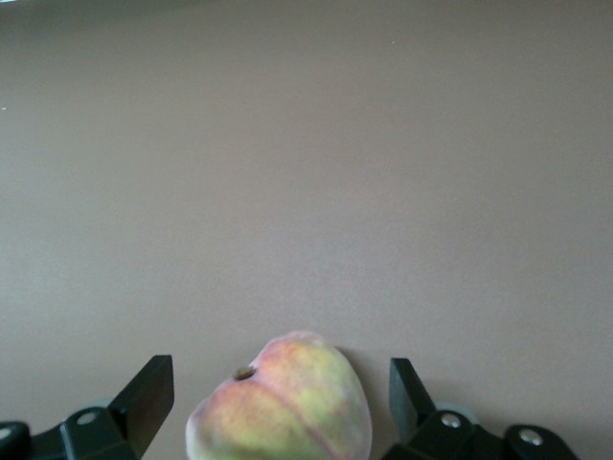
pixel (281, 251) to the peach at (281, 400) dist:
4.2 in.
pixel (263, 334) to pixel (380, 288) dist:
2.8 in.
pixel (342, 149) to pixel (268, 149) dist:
2.1 in.
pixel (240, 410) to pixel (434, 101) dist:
8.2 in.
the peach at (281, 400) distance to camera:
5.3 in.
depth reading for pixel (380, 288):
8.1 in.
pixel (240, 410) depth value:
5.2 in.
